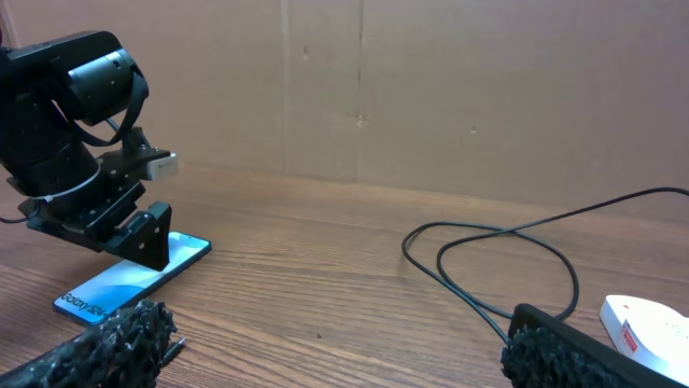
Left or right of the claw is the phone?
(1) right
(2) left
2

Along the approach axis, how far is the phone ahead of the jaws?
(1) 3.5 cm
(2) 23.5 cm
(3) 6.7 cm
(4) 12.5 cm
2

